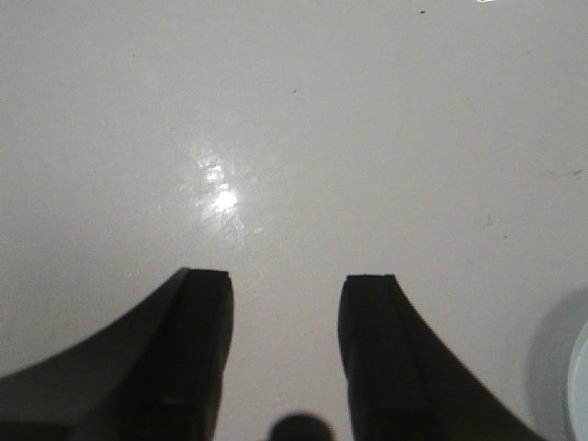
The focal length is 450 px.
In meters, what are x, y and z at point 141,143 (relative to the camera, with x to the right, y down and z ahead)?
(-0.141, -0.052, 0.416)

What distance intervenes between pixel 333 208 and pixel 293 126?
90 millimetres

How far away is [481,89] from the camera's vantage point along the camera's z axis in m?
0.42

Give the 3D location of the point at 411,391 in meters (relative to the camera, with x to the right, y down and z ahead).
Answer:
(0.019, 0.032, 0.076)

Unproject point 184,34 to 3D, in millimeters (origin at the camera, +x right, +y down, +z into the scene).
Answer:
(-114, -171, 469)

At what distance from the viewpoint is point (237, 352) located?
33.6 centimetres

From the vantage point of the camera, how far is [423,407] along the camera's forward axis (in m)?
0.07

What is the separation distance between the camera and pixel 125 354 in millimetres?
77

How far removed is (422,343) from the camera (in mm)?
89

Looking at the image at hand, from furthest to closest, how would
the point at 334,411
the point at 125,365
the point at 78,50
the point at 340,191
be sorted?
the point at 78,50, the point at 340,191, the point at 334,411, the point at 125,365

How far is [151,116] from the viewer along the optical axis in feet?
1.41

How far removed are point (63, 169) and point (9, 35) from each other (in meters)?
0.19

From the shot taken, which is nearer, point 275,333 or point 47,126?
point 275,333

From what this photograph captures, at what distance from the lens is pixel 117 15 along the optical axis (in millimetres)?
484

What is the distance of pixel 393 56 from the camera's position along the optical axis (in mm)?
445

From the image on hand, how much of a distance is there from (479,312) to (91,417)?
33.0cm

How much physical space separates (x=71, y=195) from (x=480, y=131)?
0.37 metres

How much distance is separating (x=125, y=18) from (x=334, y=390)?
0.42m

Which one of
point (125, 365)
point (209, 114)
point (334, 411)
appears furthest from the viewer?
point (209, 114)

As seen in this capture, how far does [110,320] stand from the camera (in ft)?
1.15

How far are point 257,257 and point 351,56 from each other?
22.3cm

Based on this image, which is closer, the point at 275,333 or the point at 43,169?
the point at 275,333

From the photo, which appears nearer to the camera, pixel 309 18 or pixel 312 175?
pixel 312 175
